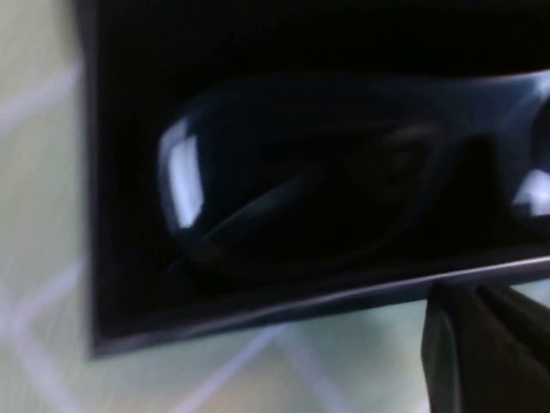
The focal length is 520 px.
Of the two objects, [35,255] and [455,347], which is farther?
[35,255]

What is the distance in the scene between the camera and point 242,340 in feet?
0.45

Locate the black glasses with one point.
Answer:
(344, 172)

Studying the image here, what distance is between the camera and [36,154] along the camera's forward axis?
14.0cm

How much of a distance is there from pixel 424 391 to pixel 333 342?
0.03 meters

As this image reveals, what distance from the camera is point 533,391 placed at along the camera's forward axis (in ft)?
0.22

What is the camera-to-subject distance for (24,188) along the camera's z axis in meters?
0.14

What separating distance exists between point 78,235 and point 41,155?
0.079 feet

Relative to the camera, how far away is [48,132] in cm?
14.2

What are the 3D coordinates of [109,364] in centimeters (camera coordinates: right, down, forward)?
(-4.1, 3.8, 13.1)

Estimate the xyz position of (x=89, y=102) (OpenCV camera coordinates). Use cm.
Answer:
(-5.1, -3.1, 14.5)

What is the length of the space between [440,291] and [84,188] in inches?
3.69

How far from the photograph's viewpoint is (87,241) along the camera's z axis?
13.7 centimetres

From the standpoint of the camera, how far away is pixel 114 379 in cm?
13.1

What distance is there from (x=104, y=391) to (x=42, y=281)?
0.03 metres

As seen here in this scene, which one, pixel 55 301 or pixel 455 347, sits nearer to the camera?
pixel 455 347

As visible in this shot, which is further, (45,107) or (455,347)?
(45,107)

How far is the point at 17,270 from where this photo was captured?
0.435 ft
